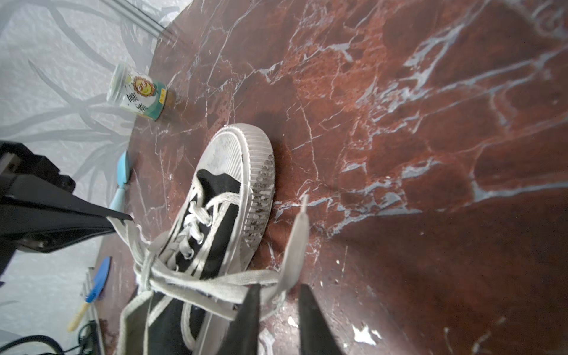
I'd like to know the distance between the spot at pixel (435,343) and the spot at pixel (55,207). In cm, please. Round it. 27 centimetres
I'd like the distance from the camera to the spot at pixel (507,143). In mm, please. I'd say 91 millimetres.
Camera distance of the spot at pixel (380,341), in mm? The spot at pixel (380,341) sits about 107 millimetres away.
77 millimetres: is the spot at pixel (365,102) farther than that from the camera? Yep
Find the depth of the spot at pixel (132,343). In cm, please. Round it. Depth: 15 centimetres.
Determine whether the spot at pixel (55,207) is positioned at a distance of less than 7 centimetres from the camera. Nope
